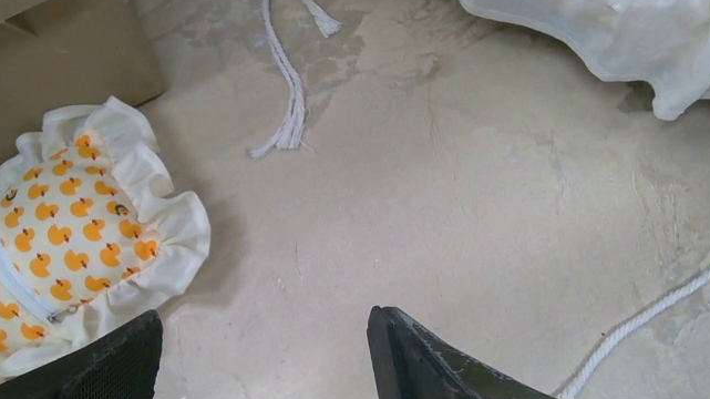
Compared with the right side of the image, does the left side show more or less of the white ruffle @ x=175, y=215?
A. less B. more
B
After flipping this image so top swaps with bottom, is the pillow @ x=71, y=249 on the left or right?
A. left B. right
A
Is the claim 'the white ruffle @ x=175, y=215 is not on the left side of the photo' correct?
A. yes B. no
B
